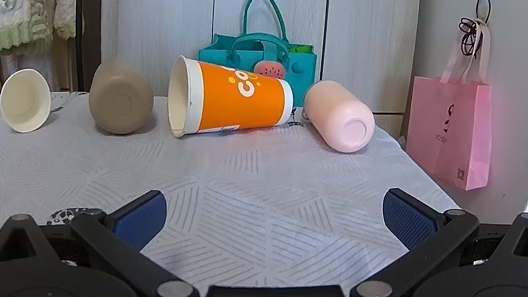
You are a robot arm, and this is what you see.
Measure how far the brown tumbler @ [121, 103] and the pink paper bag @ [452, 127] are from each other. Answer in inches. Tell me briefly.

Between the brown tumbler @ [121, 103] and the pink paper bag @ [452, 127], the distance is 30.2 inches.

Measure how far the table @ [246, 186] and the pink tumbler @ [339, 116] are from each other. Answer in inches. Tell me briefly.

Between the table @ [246, 186] and the pink tumbler @ [339, 116], the distance is 5.0 inches.

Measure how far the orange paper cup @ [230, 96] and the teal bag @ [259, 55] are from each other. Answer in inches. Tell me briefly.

Between the orange paper cup @ [230, 96] and the teal bag @ [259, 55], the distance is 18.8 inches.

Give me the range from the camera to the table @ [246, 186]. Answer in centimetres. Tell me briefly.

The estimated depth of the table @ [246, 186] from the camera is 27.3 centimetres.

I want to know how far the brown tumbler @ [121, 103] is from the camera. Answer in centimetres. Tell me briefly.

The depth of the brown tumbler @ [121, 103] is 32.9 centimetres.

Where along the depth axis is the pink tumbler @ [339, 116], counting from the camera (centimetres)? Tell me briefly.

Relative to the camera, the pink tumbler @ [339, 116] sits at a depth of 34.2 centimetres.

